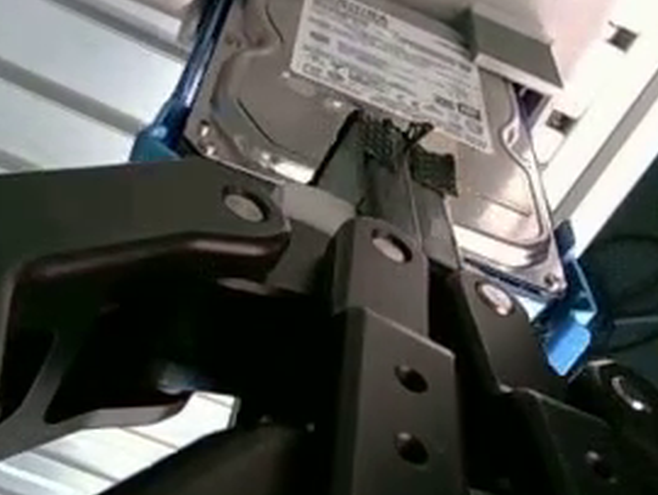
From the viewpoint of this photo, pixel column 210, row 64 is 24.7 centimeters away.
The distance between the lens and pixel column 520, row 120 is 30.6 centimeters.
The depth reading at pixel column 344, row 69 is 27.5 centimeters.
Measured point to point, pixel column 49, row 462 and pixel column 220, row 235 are 43.2 centimeters apart.
